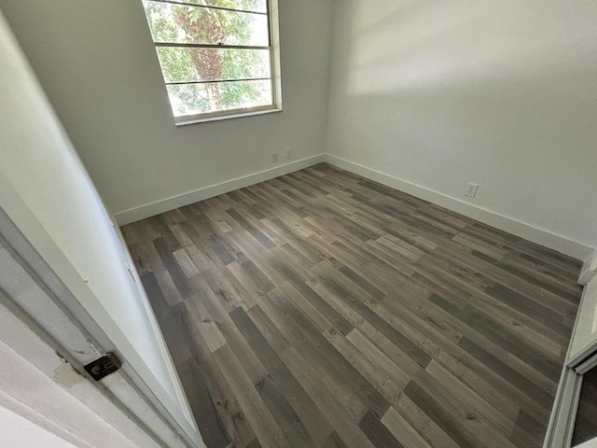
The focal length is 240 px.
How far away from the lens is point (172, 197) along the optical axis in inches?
94.3

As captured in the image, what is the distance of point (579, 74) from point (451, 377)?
2038 mm

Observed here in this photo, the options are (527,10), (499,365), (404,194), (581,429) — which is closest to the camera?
(581,429)

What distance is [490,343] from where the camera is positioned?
1.26 meters

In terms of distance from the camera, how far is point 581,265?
1.74 metres

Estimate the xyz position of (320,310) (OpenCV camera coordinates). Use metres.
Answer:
(0.13, 0.52, 1.43)

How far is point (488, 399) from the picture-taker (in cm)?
105

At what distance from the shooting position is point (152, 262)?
5.84 ft

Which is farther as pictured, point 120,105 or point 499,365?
point 120,105

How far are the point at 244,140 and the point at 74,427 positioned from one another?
2612 mm

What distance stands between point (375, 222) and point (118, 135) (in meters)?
2.32

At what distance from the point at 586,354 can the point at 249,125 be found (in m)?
2.90

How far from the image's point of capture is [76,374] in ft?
0.97

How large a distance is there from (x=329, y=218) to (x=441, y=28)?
1.85 m

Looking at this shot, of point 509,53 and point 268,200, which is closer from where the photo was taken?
point 509,53

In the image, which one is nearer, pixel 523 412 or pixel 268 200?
pixel 523 412

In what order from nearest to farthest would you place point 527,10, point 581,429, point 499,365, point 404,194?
1. point 581,429
2. point 499,365
3. point 527,10
4. point 404,194

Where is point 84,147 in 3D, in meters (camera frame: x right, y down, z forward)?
(-1.65, -0.59, 1.82)

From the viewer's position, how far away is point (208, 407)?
3.37 ft

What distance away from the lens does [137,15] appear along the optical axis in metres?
1.72

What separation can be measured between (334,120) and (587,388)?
310 centimetres

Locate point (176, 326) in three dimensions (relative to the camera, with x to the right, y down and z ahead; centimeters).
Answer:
(-69, 58, 135)

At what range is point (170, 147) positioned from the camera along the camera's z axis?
2207 millimetres
